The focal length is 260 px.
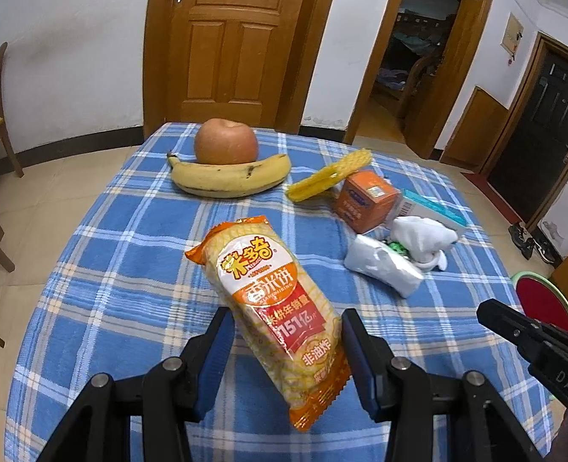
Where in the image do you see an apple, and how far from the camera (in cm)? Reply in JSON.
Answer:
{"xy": [226, 142], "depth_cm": 26.2}

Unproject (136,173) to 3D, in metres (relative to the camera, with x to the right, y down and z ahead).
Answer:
(-0.183, -0.074, 0.282)

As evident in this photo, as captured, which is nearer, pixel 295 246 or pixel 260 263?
pixel 260 263

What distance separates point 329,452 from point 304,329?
0.100m

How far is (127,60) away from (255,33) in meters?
0.782

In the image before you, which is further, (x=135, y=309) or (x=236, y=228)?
(x=135, y=309)

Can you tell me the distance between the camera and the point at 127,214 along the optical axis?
9.11 inches

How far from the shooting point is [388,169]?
0.402 meters

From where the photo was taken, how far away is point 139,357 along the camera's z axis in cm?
14.2

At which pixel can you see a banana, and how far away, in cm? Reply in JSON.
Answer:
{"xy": [230, 176], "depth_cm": 25.2}

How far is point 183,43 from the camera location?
1209mm

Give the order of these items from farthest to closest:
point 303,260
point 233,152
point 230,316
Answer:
point 233,152 > point 303,260 > point 230,316

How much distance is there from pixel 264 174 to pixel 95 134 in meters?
1.569

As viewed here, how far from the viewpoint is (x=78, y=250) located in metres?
0.188

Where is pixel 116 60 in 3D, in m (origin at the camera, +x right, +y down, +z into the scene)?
(-0.896, -0.929, 0.959)

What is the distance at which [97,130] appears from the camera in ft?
3.939

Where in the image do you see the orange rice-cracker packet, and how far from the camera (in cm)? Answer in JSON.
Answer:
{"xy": [276, 306], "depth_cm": 10.5}

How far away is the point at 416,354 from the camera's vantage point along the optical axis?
0.586 feet

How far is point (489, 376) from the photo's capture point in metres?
0.164

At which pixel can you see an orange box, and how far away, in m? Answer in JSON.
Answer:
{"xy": [364, 202], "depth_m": 0.247}

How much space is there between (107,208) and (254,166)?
0.543ft
